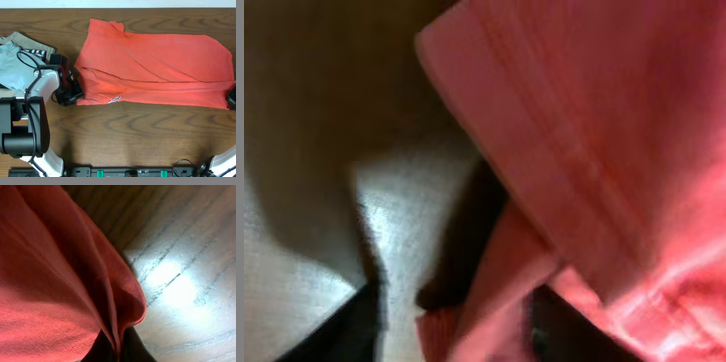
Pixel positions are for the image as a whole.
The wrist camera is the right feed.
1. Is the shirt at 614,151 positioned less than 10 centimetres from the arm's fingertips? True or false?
true
